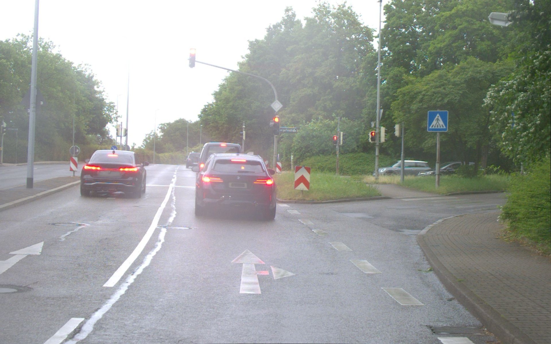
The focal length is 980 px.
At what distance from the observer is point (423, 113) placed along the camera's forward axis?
1725 inches

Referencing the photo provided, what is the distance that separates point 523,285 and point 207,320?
4329mm

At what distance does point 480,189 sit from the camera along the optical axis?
3991cm

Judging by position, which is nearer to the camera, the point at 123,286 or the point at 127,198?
the point at 123,286

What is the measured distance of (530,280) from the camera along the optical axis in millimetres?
12168

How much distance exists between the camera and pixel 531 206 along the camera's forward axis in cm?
1725

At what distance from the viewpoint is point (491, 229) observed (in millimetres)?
21138

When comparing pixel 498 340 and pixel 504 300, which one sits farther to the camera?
pixel 504 300

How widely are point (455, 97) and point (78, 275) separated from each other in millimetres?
30648

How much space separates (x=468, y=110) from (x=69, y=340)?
37.6m

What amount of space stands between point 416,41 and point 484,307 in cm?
6647

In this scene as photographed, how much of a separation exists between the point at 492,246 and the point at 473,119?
24.9m

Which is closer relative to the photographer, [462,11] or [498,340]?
[498,340]

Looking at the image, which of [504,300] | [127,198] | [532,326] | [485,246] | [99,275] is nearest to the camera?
[532,326]

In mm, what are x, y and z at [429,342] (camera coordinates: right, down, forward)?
(1316, 1469, 8322)

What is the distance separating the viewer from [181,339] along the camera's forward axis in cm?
831

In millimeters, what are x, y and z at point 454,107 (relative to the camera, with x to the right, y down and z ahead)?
(7605, -2559, 41439)

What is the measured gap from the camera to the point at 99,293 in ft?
35.3

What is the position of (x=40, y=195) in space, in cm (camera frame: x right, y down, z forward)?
(-651, 73, 2742)

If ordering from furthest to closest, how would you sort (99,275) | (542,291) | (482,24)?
1. (482,24)
2. (99,275)
3. (542,291)

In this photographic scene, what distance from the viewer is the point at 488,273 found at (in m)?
12.8

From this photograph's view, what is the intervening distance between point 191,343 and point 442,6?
223 feet

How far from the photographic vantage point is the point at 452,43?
6646cm
